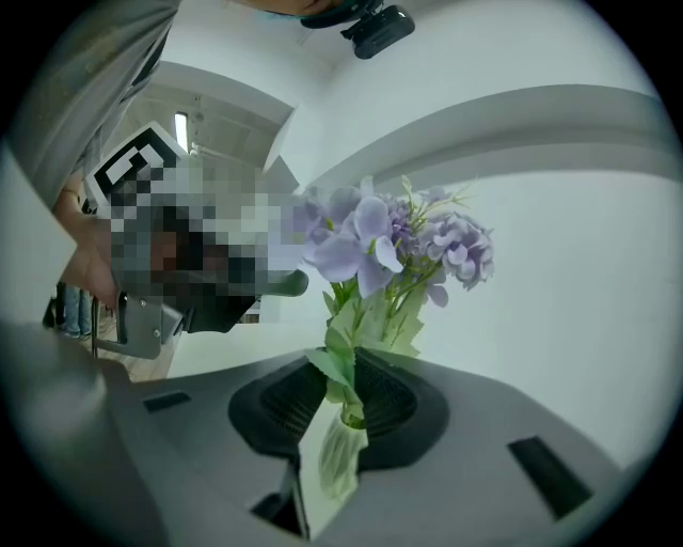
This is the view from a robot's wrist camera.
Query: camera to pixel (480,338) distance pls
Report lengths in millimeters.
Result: about 333 mm
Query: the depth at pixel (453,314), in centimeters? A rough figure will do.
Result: about 40 cm
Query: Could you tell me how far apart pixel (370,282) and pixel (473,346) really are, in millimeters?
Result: about 461 mm
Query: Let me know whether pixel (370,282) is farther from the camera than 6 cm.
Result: yep
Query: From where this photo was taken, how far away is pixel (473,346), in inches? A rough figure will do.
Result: about 14 in
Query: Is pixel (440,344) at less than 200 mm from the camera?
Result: nope
